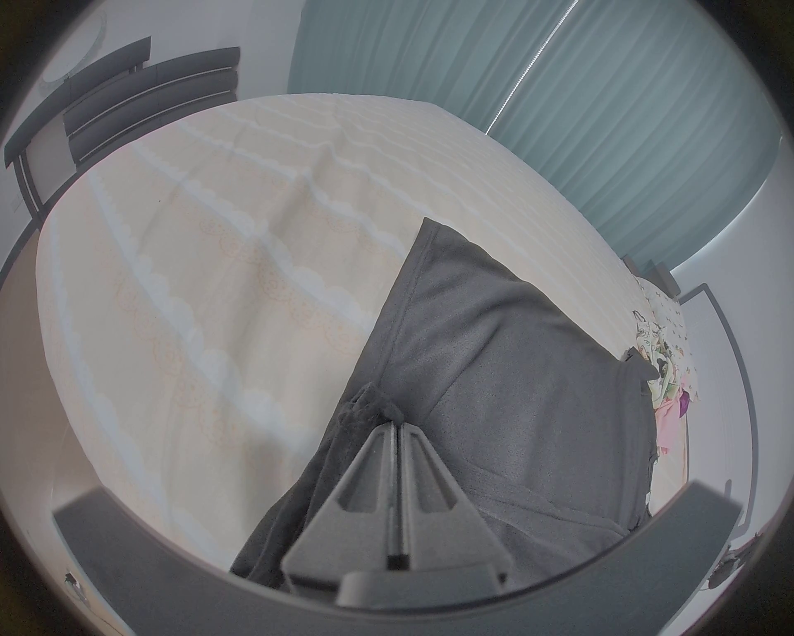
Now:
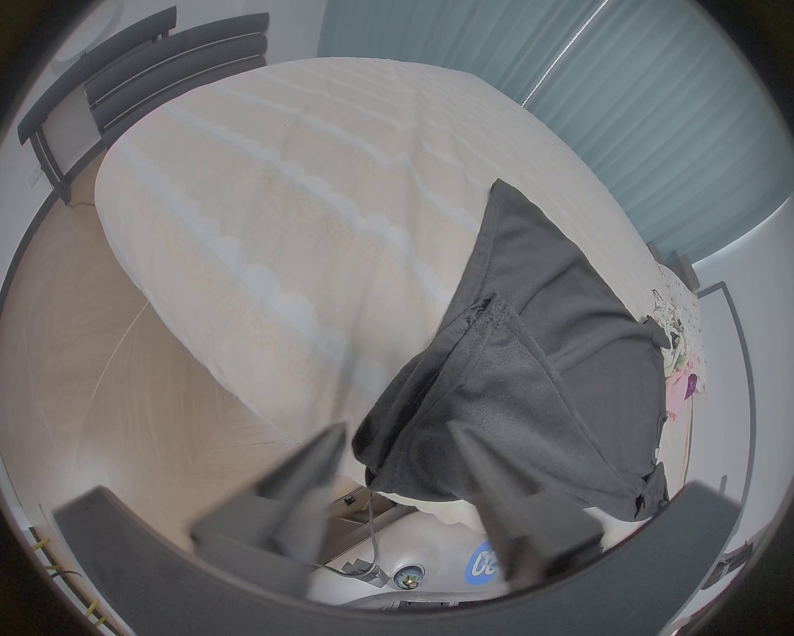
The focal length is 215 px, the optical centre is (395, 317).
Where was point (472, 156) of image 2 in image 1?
[387, 199]
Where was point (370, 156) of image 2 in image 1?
[232, 229]
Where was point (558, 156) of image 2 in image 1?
[518, 182]
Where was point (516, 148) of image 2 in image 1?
[461, 179]
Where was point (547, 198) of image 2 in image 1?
[495, 236]
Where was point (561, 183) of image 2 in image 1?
[519, 212]
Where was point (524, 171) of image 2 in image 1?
[467, 206]
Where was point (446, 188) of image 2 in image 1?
[326, 257]
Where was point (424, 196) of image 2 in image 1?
[284, 279]
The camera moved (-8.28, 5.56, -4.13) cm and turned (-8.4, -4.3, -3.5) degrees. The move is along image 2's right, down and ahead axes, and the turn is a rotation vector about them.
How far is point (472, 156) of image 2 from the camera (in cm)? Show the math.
In image 1: (387, 199)
Lens distortion: too large to triangulate
Estimated depth: about 22.5 cm
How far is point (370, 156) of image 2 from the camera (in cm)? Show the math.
In image 1: (232, 229)
Lens distortion: too large to triangulate
Estimated depth: about 16.6 cm
